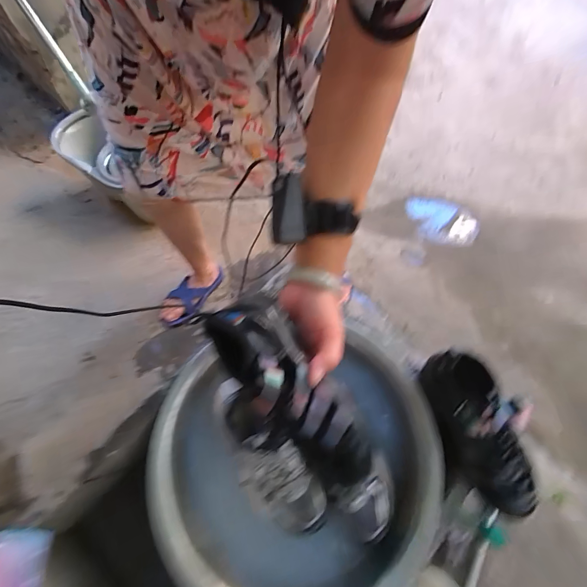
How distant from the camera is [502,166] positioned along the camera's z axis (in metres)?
1.43

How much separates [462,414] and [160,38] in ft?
2.09

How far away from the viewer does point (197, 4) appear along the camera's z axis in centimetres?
34.9

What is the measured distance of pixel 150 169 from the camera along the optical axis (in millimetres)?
550

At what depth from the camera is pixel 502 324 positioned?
40.52 inches

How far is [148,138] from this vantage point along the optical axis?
525 mm

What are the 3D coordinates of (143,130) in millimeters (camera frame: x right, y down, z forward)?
(-256, -278, 514)

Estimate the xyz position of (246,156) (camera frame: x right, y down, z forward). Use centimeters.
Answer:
(-9.5, -27.7, 61.0)

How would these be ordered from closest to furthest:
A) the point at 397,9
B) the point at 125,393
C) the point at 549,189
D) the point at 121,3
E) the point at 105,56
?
1. the point at 397,9
2. the point at 121,3
3. the point at 105,56
4. the point at 125,393
5. the point at 549,189

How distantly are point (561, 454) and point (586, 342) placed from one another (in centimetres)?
45.7

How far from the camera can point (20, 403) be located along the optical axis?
836 millimetres

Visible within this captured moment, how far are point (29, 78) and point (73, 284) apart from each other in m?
1.27

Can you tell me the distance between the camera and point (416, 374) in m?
0.47

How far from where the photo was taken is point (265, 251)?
44.70 inches

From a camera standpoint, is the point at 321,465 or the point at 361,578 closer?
the point at 321,465

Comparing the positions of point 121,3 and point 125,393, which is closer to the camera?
point 121,3

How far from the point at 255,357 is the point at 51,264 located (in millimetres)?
1300

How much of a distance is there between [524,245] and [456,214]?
30.3cm

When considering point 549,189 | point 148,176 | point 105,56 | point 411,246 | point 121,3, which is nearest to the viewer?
point 121,3

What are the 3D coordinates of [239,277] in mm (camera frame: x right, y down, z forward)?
(-196, -58, 1092)

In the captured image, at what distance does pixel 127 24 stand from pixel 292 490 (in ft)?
2.16

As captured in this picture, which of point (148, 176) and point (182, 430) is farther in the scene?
point (148, 176)

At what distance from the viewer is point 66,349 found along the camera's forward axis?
987mm
